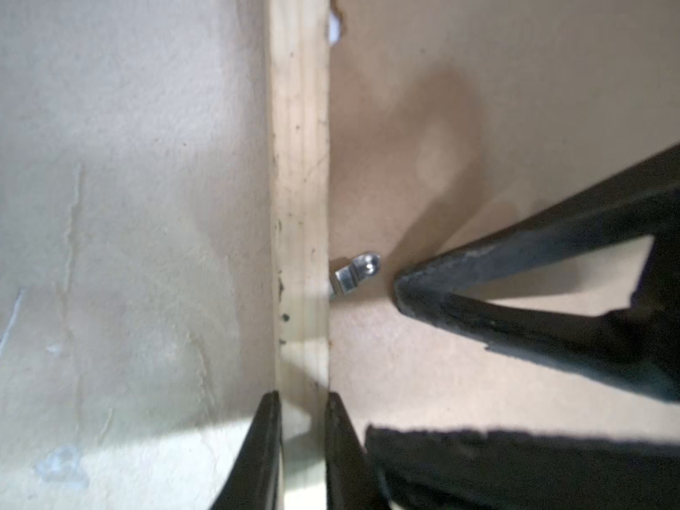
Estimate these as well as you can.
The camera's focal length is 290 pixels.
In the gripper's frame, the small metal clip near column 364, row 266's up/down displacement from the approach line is 3.6cm up.
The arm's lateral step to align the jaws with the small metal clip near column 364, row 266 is 2.3cm to the right.
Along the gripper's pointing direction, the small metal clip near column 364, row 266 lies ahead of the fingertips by 2.6cm.
